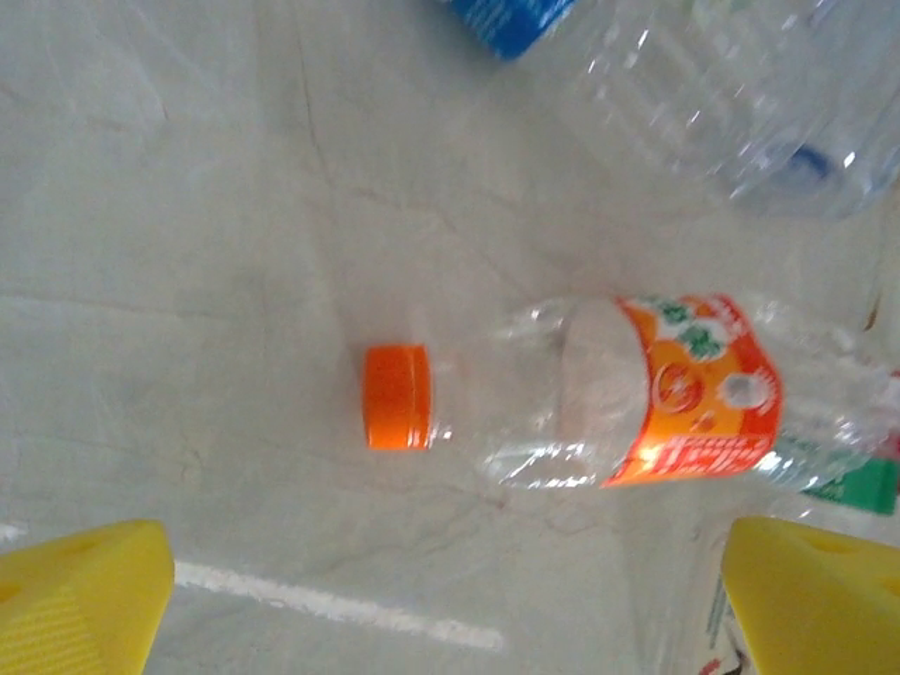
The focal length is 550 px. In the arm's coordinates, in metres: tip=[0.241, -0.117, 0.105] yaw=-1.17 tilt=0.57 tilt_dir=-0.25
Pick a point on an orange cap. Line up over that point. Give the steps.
Orange cap: at (398, 398)
Where the gripper would land: (345, 451)
Offset right in the image ≈ 0.010 m
Offset up in the image ≈ 0.019 m
Image right, in the arm's axes = (cos(yaw), sin(yaw)) = (cos(-1.17), sin(-1.17)) = (0.390, -0.921)
Image up, in the arm's axes = (-sin(yaw), cos(yaw)) = (0.921, 0.390)
Move = offset right × image right + offset up × image up = 0.010 × (0.390, -0.921) + 0.019 × (0.921, 0.390) = (0.021, -0.002) m
New position = tip + move = (0.241, -0.117) + (0.021, -0.002) = (0.262, -0.119) m
Length of the move = √(0.021² + (-0.002)²) = 0.021 m
Already lined up (within 0.02 m)? 0.021 ≥ 0.02, so no
